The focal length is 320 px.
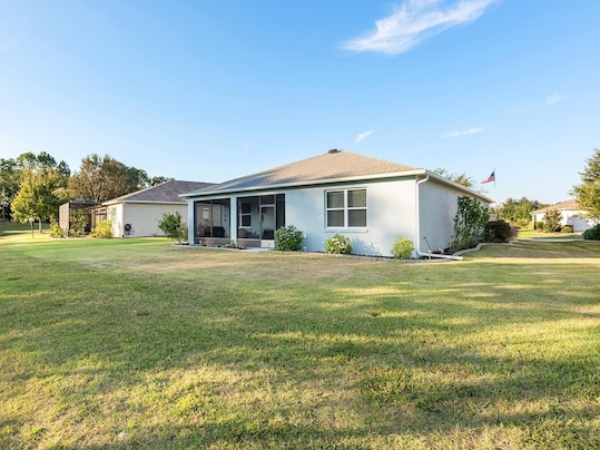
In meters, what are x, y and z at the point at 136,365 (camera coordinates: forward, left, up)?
(2.74, 1.43, -1.22)

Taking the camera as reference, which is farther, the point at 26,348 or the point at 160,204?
the point at 160,204

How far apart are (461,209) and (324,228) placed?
6.34m

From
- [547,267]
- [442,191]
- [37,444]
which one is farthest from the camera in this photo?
[442,191]

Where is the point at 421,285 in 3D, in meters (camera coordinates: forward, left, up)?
(6.07, -2.18, -1.10)

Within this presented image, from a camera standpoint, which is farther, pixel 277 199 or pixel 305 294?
pixel 277 199

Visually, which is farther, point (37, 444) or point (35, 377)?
point (35, 377)

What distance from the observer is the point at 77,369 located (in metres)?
2.67

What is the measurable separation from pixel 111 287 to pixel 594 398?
6.38m

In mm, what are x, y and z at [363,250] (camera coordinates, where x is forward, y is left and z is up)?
(11198, -2113, -846)

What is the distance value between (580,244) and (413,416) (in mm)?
19890

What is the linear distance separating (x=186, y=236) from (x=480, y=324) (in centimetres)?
1535

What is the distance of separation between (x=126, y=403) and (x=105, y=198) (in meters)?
43.3

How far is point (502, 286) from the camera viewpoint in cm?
599

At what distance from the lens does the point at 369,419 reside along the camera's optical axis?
2.08m

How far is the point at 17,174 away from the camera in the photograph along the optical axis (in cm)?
4223

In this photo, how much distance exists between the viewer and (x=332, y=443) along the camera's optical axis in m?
1.85

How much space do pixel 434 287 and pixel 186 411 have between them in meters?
4.88

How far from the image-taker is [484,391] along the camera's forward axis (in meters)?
2.45

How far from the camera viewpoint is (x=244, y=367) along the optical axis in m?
2.75

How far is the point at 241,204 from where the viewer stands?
15.8m

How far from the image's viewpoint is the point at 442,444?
6.17ft

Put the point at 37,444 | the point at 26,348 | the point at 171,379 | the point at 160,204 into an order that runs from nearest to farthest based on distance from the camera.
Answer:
the point at 37,444 < the point at 171,379 < the point at 26,348 < the point at 160,204
